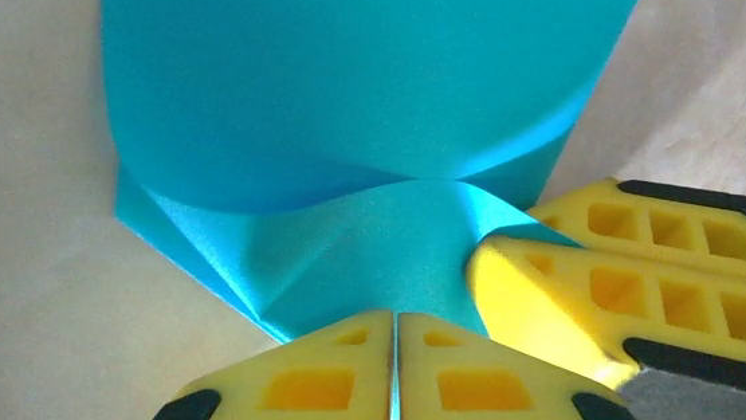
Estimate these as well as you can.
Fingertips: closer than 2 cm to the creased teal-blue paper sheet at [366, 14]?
No.
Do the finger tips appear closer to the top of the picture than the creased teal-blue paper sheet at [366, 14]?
No.
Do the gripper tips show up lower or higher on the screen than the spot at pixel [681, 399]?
Higher.
